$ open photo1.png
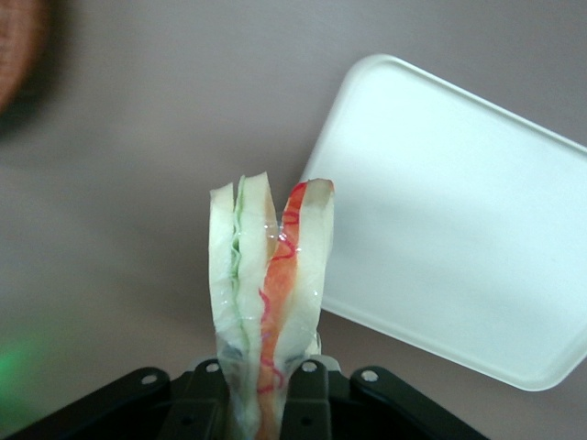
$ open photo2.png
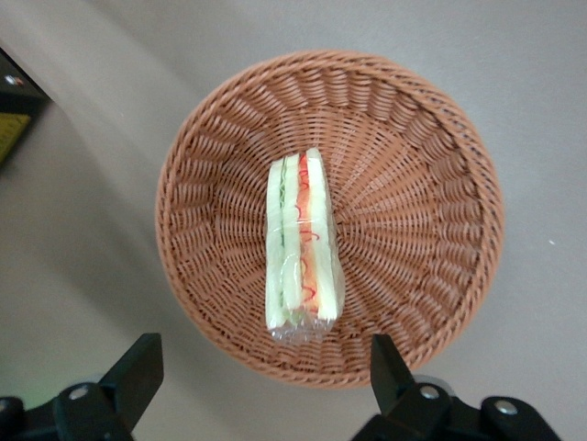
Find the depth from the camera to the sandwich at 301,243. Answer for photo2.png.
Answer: 270 millimetres.
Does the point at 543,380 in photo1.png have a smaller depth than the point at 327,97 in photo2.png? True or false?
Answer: False.
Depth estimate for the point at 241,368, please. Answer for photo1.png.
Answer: 118 millimetres.
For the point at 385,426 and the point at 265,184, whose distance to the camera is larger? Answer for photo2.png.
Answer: The point at 265,184.
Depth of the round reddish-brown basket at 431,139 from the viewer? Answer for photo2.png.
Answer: 293 millimetres.
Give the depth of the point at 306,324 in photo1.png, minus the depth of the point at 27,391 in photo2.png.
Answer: -338 millimetres.
